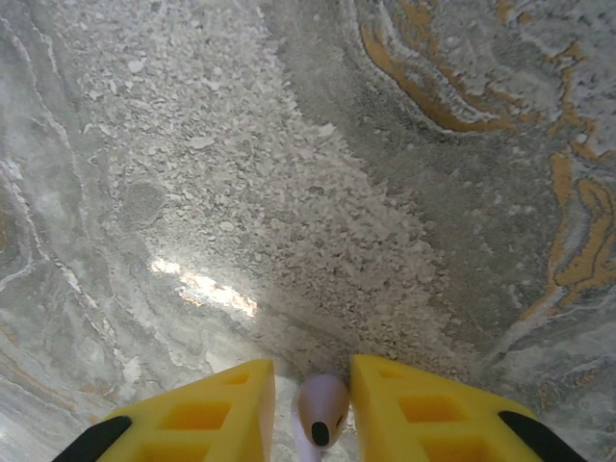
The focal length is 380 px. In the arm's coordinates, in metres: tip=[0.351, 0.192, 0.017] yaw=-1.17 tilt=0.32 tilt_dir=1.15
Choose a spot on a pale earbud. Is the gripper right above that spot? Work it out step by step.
Pale earbud: pixel (321, 410)
Spot straight below the gripper: (313, 373)
Offset right in the picture ~ 0.003 m
Offset up in the picture ~ -0.003 m
Picture right, in the arm's axes = (cos(yaw), sin(yaw)) = (cos(-1.17), sin(-1.17)) = (0.390, -0.921)
Picture up, in the arm's axes = (-sin(yaw), cos(yaw)) = (0.921, 0.390)
Move = offset right * picture right + offset up * picture up = 0.003 * (0.390, -0.921) + (-0.003) * (0.921, 0.390) = (-0.002, -0.004) m
Target = tip + move = (0.351, 0.192) + (-0.002, -0.004) = (0.349, 0.188) m
Length of the move = sqrt((-0.002)**2 + (-0.004)**2) = 0.004 m
Lined up (within 0.02 m)? 0.004 < 0.02, so yes
